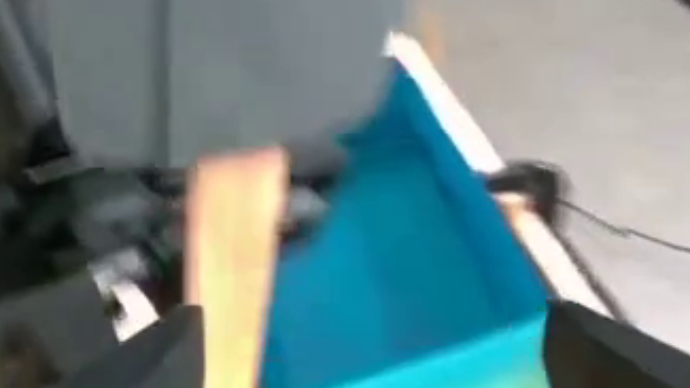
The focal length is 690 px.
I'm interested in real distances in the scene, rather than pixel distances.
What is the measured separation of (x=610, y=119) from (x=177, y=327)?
1.871 meters

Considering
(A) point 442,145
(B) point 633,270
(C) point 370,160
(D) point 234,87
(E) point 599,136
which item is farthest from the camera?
(E) point 599,136

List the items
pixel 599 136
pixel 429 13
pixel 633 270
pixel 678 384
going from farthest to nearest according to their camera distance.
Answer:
pixel 429 13
pixel 599 136
pixel 633 270
pixel 678 384

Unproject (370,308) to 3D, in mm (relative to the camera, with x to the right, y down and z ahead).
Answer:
(18, 84, 502)

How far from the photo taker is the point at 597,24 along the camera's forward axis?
6.901 feet

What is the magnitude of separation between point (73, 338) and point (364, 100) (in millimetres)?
105

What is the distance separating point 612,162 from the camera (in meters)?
1.705

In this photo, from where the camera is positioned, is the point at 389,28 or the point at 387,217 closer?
the point at 389,28

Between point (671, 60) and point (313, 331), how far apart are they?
1.793m

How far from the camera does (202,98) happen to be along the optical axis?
0.110m

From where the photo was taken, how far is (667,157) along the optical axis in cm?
169.8

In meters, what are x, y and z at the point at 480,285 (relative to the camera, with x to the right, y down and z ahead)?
(0.100, 0.067, 0.508)

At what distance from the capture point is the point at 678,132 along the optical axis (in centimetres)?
175.8

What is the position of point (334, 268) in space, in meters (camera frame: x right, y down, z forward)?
(-0.008, 0.058, 0.531)

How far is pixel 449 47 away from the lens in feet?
6.876

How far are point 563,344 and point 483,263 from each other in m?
0.422

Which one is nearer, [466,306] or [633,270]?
[466,306]

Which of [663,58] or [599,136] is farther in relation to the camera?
[663,58]

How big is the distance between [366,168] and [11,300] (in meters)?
0.443

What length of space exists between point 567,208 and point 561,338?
159.0 centimetres

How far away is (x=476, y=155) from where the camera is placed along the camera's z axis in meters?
0.583

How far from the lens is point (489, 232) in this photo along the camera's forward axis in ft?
1.626

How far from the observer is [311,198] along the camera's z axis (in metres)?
0.249
